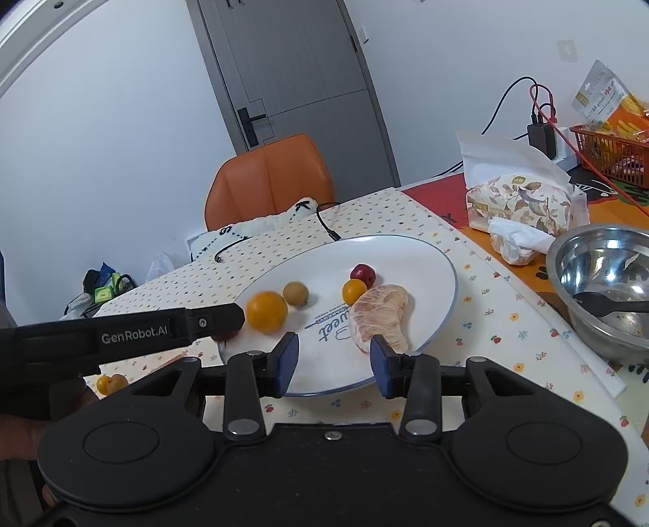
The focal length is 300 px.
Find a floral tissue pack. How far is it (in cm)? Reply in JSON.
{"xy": [523, 203], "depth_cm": 26.8}
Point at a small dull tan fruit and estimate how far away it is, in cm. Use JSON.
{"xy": [295, 293], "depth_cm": 29.4}
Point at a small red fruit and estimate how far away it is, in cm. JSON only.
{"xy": [363, 274], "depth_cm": 28.9}
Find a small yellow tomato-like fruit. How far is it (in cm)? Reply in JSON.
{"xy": [354, 291], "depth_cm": 27.2}
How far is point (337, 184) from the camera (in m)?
1.794
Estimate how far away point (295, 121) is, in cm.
158.7
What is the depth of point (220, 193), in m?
0.975
